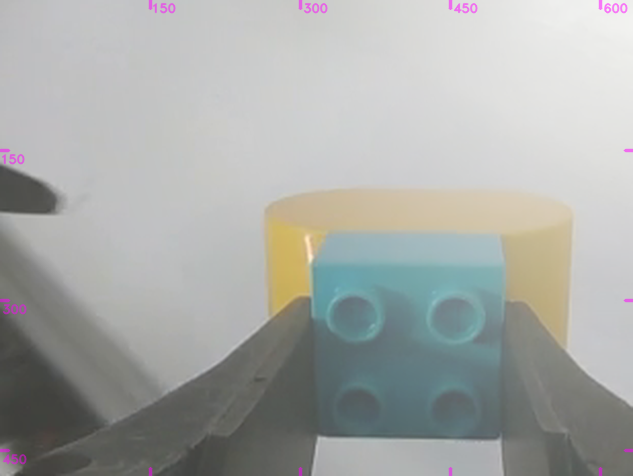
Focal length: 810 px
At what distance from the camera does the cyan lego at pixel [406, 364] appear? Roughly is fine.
The cyan lego at pixel [406, 364] sits about 13 cm away.
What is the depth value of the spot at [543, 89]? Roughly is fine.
Approximately 32 cm.
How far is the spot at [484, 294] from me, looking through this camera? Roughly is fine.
Close to 13 cm.
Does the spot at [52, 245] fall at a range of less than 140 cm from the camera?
Yes.
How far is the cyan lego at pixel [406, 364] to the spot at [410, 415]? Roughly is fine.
My estimate is 1 cm.
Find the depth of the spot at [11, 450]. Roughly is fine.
Depth: 61 cm.
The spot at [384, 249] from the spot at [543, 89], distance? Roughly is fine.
roughly 22 cm
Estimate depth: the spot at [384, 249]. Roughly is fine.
Close to 14 cm.
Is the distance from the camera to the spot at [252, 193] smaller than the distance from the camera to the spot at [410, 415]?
No.
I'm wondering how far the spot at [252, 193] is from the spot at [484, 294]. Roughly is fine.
Somewhere around 34 cm.
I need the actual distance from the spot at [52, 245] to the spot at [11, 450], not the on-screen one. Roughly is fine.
Somewhere around 15 cm.
